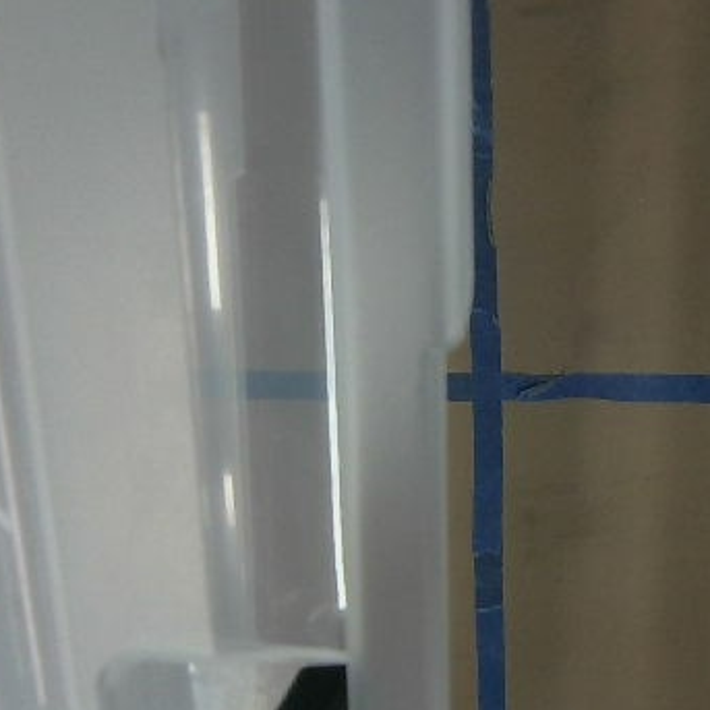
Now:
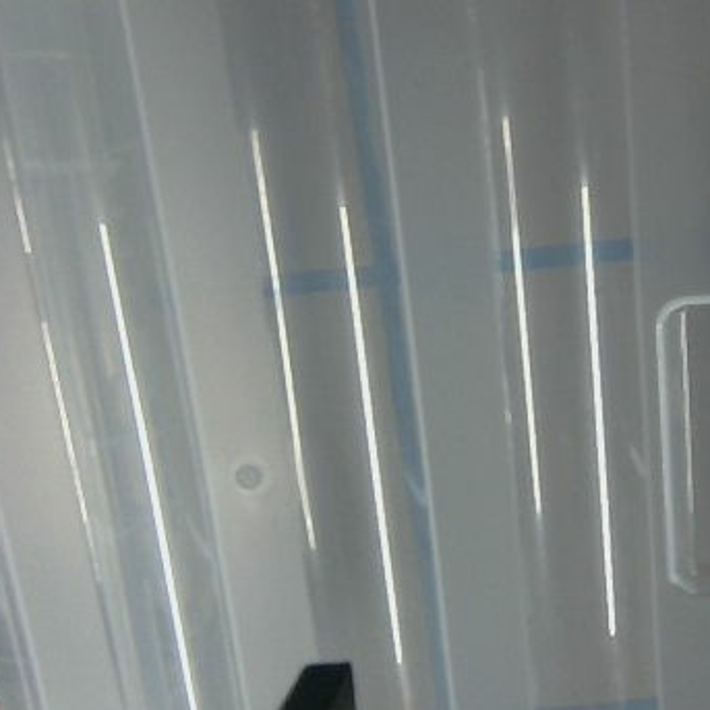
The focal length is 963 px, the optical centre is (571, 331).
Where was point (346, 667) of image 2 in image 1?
on the gripper
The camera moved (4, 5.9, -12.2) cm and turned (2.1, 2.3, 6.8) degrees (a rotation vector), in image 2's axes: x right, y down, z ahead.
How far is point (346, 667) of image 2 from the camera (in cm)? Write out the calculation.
In image 1: it moves with the camera, so can't triangulate
Depth ≈ 14.7 cm
